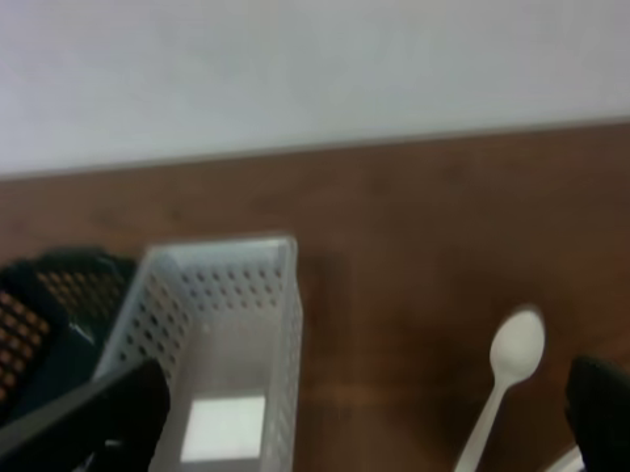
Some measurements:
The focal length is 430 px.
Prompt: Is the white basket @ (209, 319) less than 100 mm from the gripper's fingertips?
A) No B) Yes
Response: A) No

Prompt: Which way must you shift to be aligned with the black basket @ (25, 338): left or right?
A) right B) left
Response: B) left

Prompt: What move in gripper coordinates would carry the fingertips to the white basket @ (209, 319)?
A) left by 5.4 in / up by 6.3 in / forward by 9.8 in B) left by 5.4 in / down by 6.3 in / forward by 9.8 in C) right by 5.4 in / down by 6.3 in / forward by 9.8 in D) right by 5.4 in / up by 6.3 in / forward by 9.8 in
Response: B) left by 5.4 in / down by 6.3 in / forward by 9.8 in

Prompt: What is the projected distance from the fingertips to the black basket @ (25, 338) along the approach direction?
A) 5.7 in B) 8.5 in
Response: B) 8.5 in

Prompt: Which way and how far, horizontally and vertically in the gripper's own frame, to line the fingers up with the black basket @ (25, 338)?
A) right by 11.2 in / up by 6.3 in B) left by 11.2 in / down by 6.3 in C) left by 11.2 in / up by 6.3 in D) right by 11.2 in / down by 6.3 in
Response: B) left by 11.2 in / down by 6.3 in

